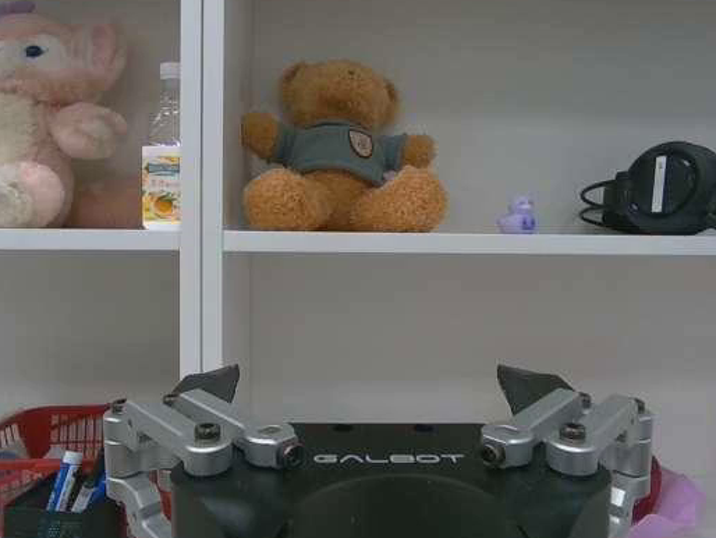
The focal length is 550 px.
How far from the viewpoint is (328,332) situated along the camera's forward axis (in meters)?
0.746

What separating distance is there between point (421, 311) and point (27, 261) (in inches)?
20.81

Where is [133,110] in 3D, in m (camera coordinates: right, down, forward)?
(-0.294, -0.207, 0.698)

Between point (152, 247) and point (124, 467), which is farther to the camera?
point (152, 247)

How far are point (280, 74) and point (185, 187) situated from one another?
0.300 m

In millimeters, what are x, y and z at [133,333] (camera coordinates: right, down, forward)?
(-300, 86, 722)

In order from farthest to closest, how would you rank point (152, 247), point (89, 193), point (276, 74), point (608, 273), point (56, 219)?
1. point (608, 273)
2. point (276, 74)
3. point (89, 193)
4. point (56, 219)
5. point (152, 247)

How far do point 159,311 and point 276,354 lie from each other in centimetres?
16.6

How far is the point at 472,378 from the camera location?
770 mm

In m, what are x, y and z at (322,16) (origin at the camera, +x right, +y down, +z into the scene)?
(-0.047, -0.336, 0.711)

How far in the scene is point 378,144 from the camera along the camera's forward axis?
0.630 metres

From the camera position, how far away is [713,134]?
0.775 meters

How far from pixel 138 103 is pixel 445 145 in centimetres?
41.1

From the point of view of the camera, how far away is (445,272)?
754mm

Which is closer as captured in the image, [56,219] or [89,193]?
[56,219]

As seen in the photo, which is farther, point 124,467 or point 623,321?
point 623,321

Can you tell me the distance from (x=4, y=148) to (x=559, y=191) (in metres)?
0.683

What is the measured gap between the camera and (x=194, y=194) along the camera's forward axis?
1.584ft

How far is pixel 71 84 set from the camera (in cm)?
59.6

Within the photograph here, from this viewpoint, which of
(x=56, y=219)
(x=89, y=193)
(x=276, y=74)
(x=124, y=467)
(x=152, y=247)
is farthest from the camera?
(x=276, y=74)

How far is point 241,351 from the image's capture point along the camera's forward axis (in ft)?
2.098

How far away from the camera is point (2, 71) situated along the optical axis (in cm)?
57.1

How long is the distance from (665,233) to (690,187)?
5.5 cm
